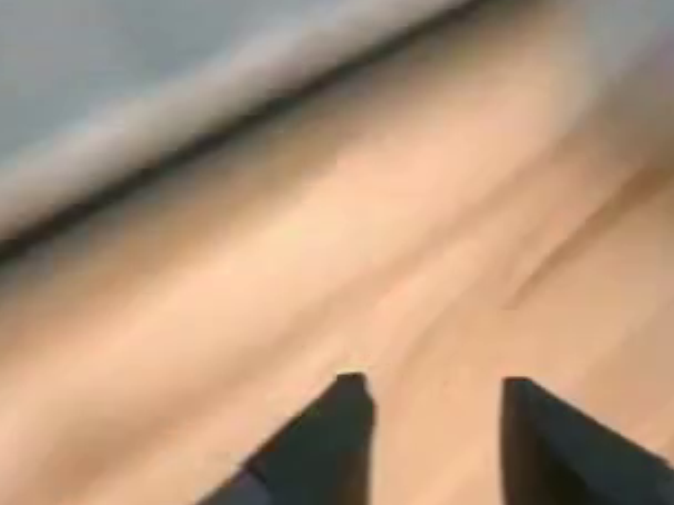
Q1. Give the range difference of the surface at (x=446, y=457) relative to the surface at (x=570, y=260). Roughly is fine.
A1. -60 mm.

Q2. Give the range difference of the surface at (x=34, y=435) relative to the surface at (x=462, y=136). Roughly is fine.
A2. -109 mm.

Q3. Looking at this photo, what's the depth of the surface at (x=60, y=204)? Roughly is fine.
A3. 321 mm.

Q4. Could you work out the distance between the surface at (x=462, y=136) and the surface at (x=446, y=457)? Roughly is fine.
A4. 178 mm.

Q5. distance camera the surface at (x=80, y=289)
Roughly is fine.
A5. 317 mm.

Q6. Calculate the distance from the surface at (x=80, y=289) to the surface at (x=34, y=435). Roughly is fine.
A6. 65 mm.

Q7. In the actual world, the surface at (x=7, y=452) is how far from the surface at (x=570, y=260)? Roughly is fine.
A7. 272 mm.

